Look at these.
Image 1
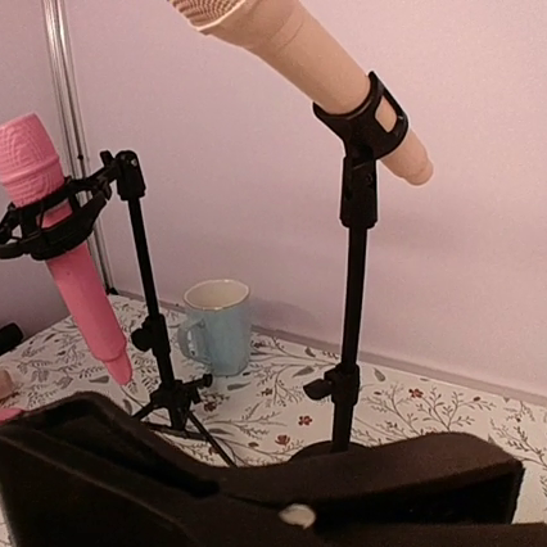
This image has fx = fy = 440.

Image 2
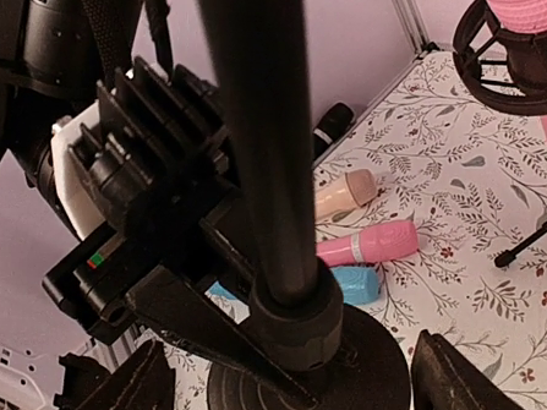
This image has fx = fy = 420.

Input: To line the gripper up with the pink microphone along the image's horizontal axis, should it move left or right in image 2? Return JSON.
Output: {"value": "right"}
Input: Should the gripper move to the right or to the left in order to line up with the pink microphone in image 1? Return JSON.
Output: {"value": "left"}
